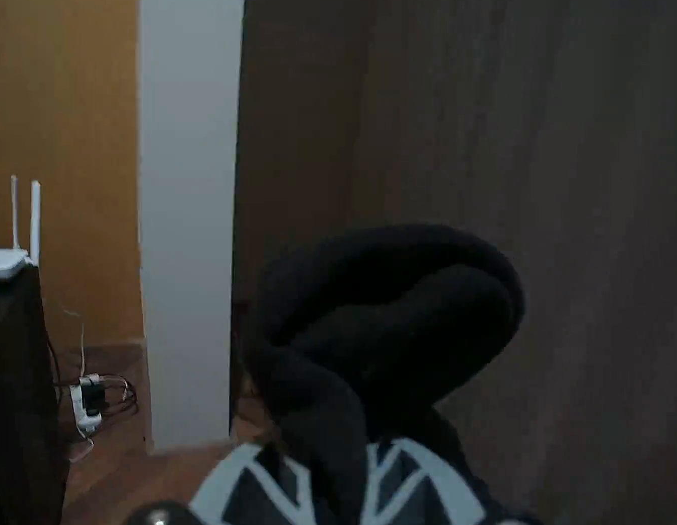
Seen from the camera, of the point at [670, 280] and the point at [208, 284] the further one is the point at [208, 284].
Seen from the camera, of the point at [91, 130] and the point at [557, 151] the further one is the point at [91, 130].
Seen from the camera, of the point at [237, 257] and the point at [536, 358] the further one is the point at [237, 257].
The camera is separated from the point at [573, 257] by one thousand thirty millimetres.
